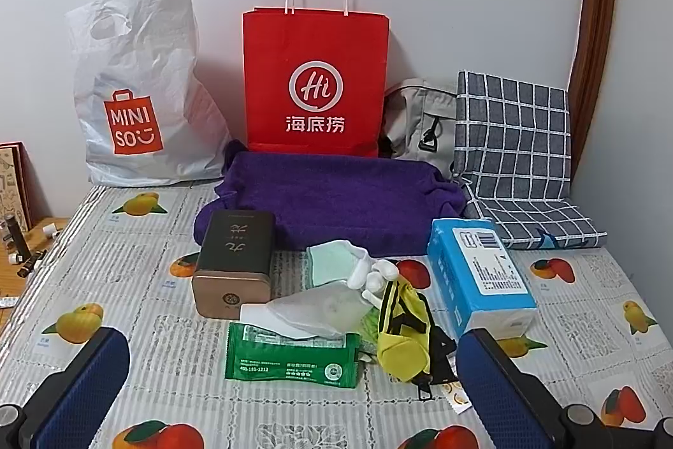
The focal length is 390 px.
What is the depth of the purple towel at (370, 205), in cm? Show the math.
Actual size ≈ 35.4 cm
Edge pixels: (216, 194), (460, 212)
Apparent size = √((460 - 216)² + (212 - 194)²) = 245 px
Distance from the camera = focal length × actual size / apparent size = 390 × 35.4 / 245 = 56.4 cm
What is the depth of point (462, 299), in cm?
38.2
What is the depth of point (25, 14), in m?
0.589
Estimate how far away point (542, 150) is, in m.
0.601
